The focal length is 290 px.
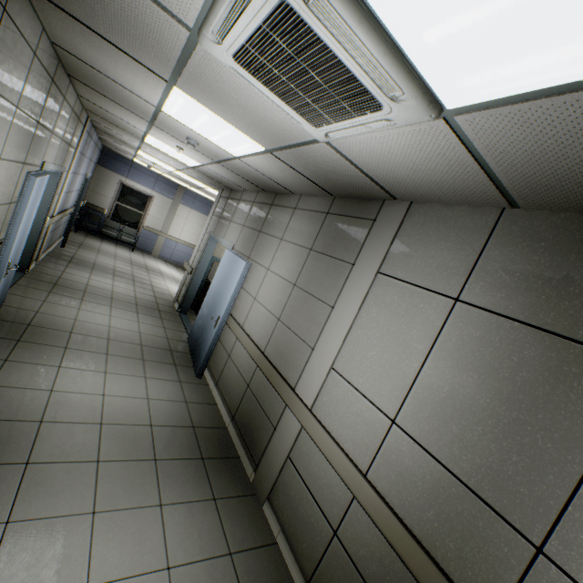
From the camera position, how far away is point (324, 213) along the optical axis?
11.9ft

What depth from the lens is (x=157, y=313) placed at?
664cm

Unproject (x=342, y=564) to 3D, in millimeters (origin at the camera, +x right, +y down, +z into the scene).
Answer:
(372, 2005, 2143)

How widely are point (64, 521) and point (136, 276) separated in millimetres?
7603

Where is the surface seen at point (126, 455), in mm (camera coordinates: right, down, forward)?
(-1597, 1589, 2816)

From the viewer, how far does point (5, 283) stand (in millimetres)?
3664

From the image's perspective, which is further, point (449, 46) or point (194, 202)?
point (194, 202)

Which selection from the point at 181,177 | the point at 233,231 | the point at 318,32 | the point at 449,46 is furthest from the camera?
the point at 181,177

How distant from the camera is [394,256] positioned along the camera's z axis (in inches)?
102

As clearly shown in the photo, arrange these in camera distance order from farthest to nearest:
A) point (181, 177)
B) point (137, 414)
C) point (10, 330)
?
point (181, 177)
point (10, 330)
point (137, 414)

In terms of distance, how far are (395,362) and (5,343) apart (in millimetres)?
4497

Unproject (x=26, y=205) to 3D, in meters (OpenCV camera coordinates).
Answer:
(-2.80, -0.91, 3.09)

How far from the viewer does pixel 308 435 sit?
2770 mm

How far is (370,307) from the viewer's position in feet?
8.68

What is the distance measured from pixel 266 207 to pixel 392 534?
14.9 ft

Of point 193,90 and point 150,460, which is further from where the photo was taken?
point 150,460

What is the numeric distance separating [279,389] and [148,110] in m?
3.66

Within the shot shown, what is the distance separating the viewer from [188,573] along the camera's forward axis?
6.96ft

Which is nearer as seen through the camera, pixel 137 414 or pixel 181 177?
pixel 137 414

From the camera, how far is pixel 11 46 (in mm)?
2150

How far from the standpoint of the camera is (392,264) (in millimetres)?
2598

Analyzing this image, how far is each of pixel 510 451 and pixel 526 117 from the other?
5.41 ft

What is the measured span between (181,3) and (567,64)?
1651 mm
